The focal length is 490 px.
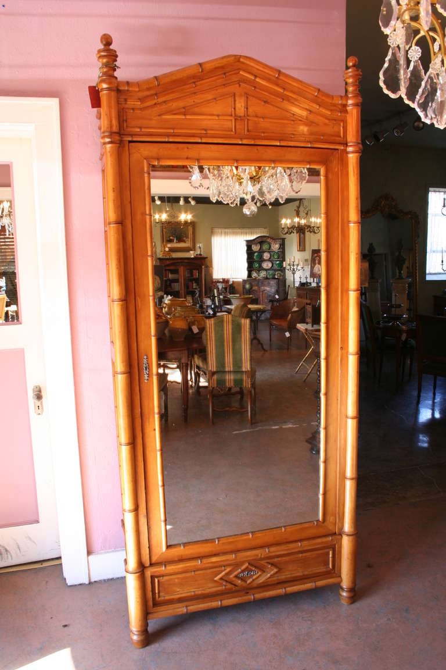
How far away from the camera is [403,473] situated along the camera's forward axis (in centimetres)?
368

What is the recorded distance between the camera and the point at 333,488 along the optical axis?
2287 millimetres

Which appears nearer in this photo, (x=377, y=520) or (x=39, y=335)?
(x=39, y=335)

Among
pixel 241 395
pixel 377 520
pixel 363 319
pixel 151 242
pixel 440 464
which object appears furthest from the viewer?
pixel 363 319

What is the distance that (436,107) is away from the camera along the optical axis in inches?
71.2

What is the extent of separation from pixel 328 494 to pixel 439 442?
2454mm

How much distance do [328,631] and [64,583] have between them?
1339 mm

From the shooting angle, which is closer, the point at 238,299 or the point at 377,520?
the point at 238,299

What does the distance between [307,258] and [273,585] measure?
4.89ft

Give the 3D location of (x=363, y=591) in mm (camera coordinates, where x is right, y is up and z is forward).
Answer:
(690, -1256, 2408)

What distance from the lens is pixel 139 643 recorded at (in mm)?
2092

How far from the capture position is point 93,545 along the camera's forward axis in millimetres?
2541

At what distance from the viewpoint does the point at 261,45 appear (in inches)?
95.3

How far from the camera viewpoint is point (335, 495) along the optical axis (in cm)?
229

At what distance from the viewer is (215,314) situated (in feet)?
7.61

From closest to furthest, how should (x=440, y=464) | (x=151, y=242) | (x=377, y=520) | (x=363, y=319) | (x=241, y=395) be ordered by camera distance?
(x=151, y=242) → (x=241, y=395) → (x=377, y=520) → (x=440, y=464) → (x=363, y=319)

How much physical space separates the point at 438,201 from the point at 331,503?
8.19m

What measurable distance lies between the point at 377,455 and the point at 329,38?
303 cm

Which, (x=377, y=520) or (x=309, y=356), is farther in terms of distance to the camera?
(x=377, y=520)

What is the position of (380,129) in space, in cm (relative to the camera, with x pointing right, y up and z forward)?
(238, 312, 746)

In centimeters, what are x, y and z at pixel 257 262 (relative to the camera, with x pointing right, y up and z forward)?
(17, 35, 239)

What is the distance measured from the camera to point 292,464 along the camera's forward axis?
90.7 inches

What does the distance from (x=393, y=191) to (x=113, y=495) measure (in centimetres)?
760
